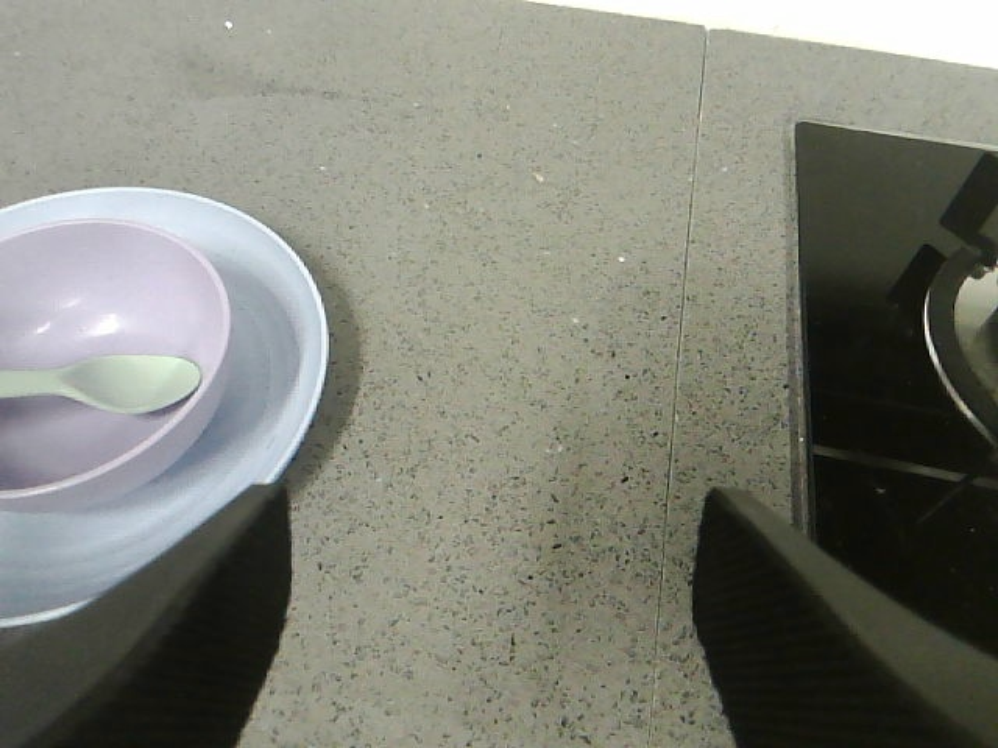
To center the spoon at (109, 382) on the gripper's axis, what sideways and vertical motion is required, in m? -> In the tool frame, pointing the fingers straight at the spoon at (109, 382) calls for a shift of 0.167 m to the left and 0.065 m down.
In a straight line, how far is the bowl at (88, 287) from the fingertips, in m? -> About 0.314 m from the bowl at (88, 287).
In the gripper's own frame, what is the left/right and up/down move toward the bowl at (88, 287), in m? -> The in-plane displacement from the gripper axis to the bowl at (88, 287) amounts to 0.189 m to the left and 0.034 m down.
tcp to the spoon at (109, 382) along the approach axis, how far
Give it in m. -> That'd be 0.209 m.
